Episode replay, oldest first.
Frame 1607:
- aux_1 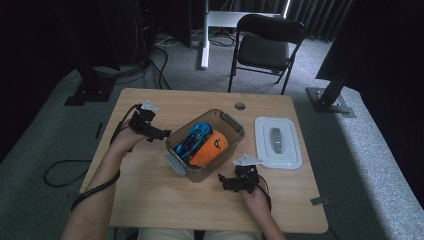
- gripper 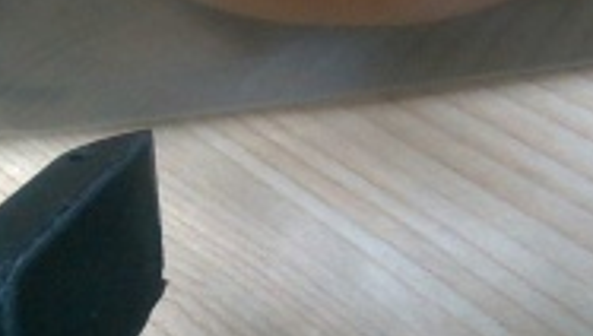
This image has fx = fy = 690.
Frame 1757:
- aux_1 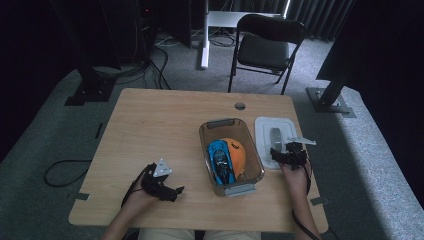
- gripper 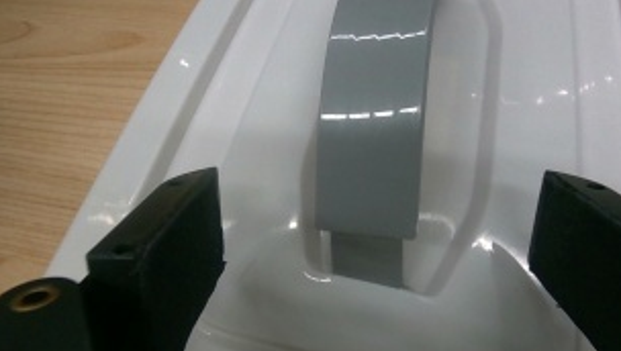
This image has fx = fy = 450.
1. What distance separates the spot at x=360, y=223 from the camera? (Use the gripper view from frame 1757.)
~10.4 centimetres
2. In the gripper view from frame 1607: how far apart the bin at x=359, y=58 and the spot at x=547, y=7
~3.5 centimetres
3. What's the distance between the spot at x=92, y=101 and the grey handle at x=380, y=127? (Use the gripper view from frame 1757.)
~11.7 centimetres
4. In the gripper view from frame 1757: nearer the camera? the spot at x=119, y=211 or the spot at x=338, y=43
the spot at x=338, y=43
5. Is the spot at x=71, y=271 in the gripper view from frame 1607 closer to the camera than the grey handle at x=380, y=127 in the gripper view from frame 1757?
yes
